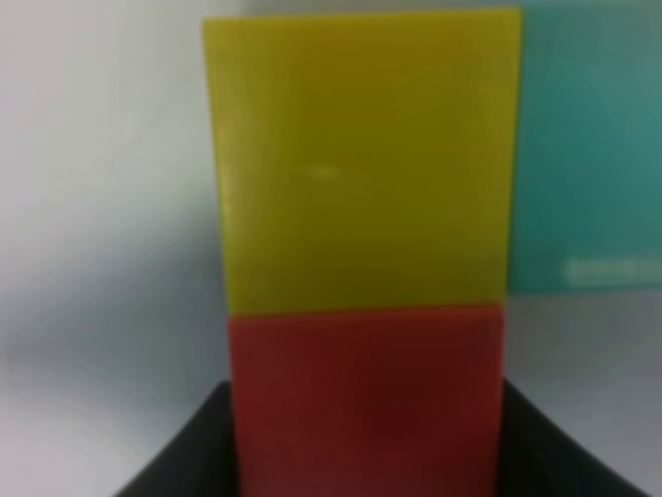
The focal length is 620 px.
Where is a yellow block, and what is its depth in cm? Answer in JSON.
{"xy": [362, 167], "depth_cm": 8.8}
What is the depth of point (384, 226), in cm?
9.1
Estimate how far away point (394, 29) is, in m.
0.08
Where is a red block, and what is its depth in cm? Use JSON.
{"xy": [362, 405], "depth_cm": 9.7}
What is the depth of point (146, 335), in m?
0.12
